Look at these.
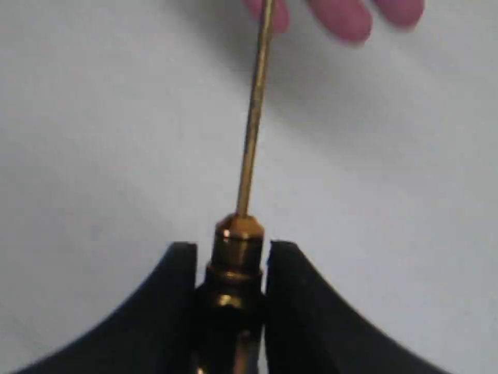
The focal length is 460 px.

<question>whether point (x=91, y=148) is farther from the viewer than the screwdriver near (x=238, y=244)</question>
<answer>yes</answer>
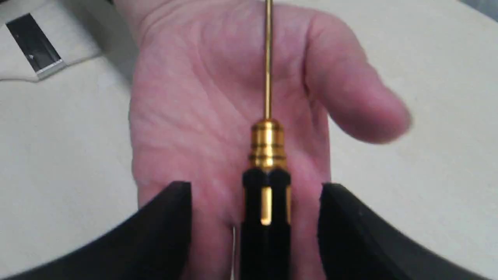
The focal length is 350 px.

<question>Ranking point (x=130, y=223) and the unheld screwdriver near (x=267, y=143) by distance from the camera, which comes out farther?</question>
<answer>Looks like the unheld screwdriver near (x=267, y=143).</answer>
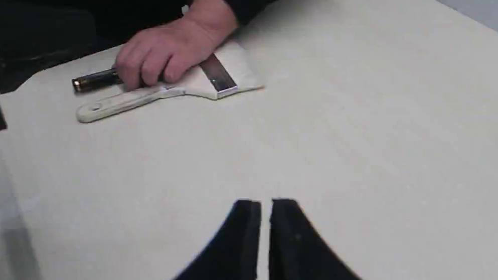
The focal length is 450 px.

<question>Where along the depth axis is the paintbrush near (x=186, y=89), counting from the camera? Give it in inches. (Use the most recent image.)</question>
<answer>Close to 22.8 inches.</answer>
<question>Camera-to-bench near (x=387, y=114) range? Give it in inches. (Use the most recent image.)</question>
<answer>The bench near (x=387, y=114) sits about 21.5 inches away.</answer>
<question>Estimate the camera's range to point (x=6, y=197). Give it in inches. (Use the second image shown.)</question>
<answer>Roughly 11.6 inches.</answer>
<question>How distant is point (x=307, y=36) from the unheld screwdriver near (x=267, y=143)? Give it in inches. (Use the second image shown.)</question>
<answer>That's roughly 1.8 inches.</answer>
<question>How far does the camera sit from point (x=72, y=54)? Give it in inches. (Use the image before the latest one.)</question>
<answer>I'd estimate 14.7 inches.</answer>
